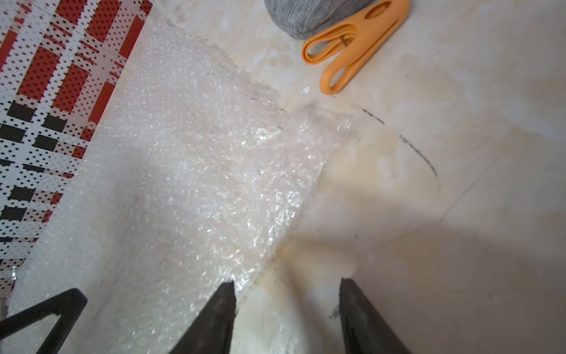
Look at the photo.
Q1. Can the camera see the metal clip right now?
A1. no

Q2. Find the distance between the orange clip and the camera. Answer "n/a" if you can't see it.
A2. 11.7 cm or so.

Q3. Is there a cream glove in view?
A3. no

